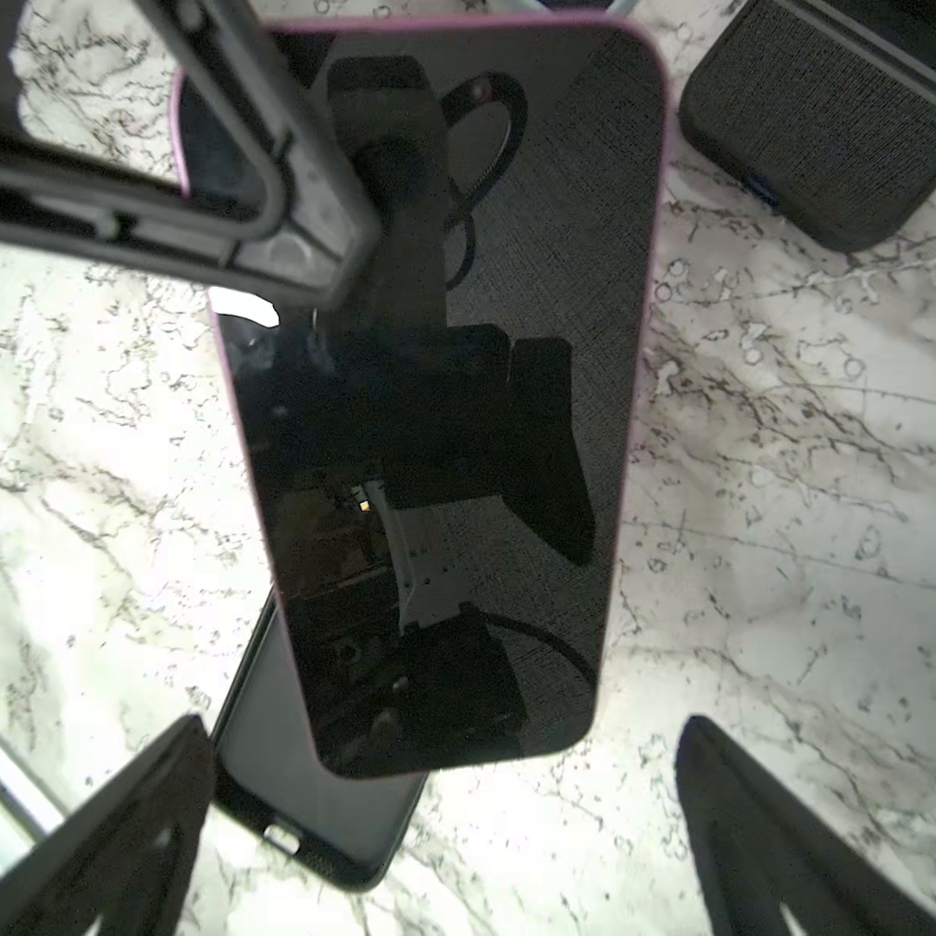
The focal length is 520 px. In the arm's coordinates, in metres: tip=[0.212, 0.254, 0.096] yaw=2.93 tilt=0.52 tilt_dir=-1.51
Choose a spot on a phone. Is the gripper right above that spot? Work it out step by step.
Phone: pixel (431, 406)
Spot straight below the gripper: (460, 684)
Offset right in the image ≈ -0.001 m
Offset up in the image ≈ 0.058 m
Image right, in the arm's axes = (cos(yaw), sin(yaw)) = (cos(2.93), sin(2.93)) = (-0.978, 0.210)
Image up, in the arm's axes = (-sin(yaw), cos(yaw)) = (-0.210, -0.978)
Move = offset right * image right + offset up * image up = -0.001 * (-0.978, 0.210) + 0.058 * (-0.210, -0.978) = (-0.011, -0.057) m
Target = tip + move = (0.212, 0.254) + (-0.011, -0.057) = (0.201, 0.197) m
Distance to move = sqrt((-0.011)^2 + (-0.057)^2) = 0.058 m
Lined up (within 0.02 m)? 0.058 >= 0.02, so no
